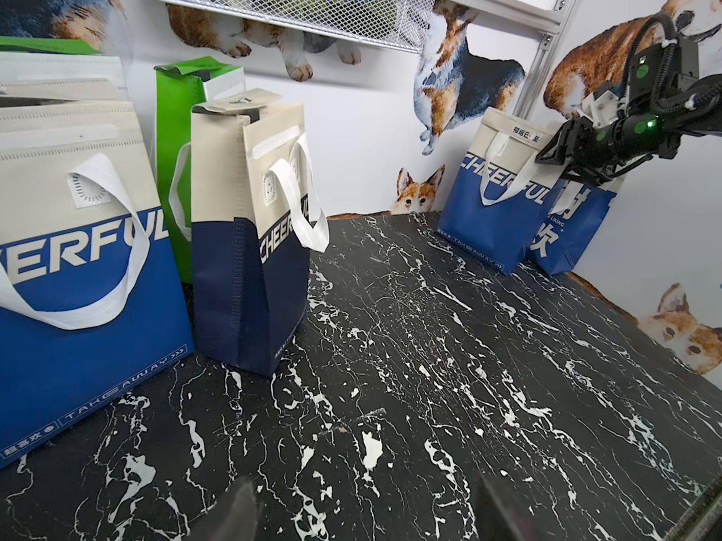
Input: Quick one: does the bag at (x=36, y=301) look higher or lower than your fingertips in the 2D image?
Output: Higher.
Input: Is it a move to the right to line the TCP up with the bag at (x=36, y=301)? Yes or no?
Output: No.
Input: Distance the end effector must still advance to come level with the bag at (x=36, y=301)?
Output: 0.179 m.
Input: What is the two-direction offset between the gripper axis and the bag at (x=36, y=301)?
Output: 0.262 m to the left / 0.035 m down.
